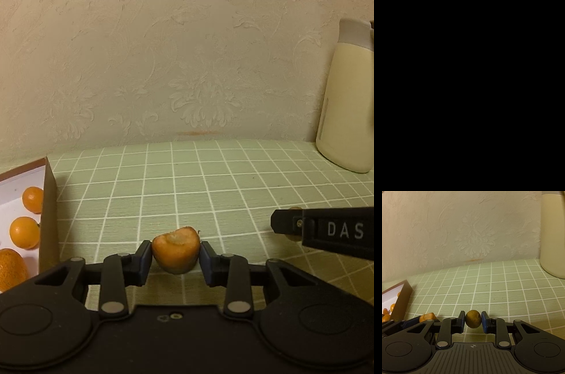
Depth of the spot at (217, 99) from the viewer? Report lengths in mm.
Roughly 351 millimeters.
I'd like to know the distance between the open box at (48, 207) and the spot at (185, 238). Report lengths in mm.
Roughly 141 millimeters.
Say which is nearer to the lens: the open box at (48, 207) or the green checked tablecloth at (210, 184).
The open box.
Between the spot at (324, 156) and the spot at (185, 238), which is nearer the lens?
The spot at (185, 238).
For this image, determine the depth of the spot at (305, 173). Report lengths in mm.
Roughly 285 millimeters.
What's the camera depth reading for the spot at (90, 135)? Report lengths in mm.
Roughly 359 millimeters.
